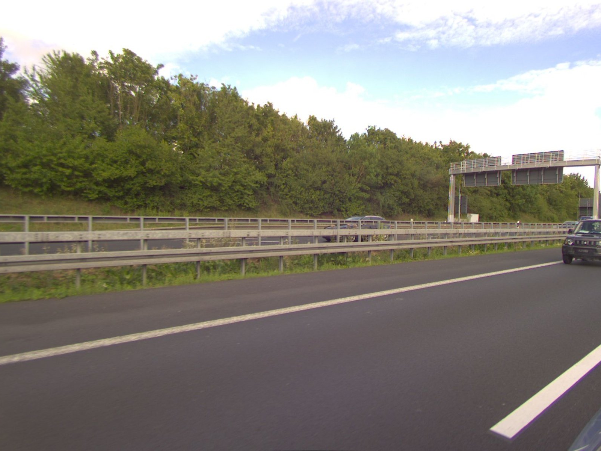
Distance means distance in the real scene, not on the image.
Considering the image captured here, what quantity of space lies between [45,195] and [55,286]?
2125cm

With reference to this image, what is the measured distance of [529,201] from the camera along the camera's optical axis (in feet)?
227

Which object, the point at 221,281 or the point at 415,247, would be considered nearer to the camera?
the point at 221,281

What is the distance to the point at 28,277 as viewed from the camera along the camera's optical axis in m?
9.00

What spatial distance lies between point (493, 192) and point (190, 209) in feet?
189

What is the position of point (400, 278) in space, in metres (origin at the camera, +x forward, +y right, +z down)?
(9.62, 2.60, 1.32)

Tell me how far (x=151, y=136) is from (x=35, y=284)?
2126 cm

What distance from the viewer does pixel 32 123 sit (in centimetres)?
2469

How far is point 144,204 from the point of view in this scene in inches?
1133

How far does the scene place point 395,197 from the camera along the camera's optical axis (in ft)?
150

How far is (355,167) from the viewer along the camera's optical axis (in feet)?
139

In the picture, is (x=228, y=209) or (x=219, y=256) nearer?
(x=219, y=256)

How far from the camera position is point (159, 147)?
28197 millimetres

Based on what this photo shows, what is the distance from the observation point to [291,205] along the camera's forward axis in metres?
37.3

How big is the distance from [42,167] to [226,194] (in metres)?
13.2

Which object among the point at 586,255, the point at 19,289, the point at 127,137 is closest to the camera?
the point at 19,289

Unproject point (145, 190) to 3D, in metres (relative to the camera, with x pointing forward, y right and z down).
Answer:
(28.74, -11.75, -2.56)

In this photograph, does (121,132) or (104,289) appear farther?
(121,132)

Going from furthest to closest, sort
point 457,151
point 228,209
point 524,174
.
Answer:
point 457,151 > point 524,174 > point 228,209

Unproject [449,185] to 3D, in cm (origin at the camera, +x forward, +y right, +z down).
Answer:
(6040, 2454, -638)

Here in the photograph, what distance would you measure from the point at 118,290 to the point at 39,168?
21.6 m

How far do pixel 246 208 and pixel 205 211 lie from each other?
14.4ft

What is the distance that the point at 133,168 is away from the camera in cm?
2628
